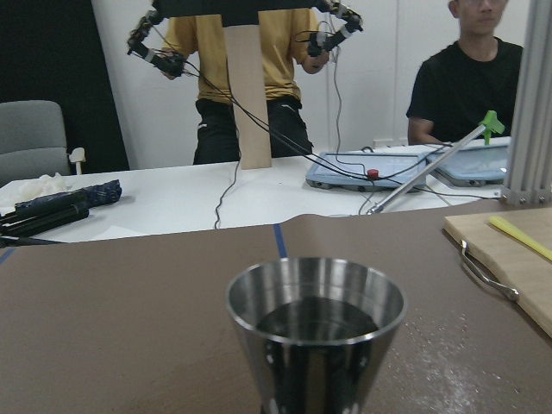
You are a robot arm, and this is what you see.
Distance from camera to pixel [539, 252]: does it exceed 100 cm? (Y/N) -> N.
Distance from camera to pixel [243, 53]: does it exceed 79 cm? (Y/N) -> Y.
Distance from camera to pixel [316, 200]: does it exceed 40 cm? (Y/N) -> Y.
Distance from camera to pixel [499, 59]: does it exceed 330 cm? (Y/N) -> N.
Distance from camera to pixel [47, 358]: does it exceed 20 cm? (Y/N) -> Y.
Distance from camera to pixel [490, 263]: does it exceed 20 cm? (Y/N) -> Y.
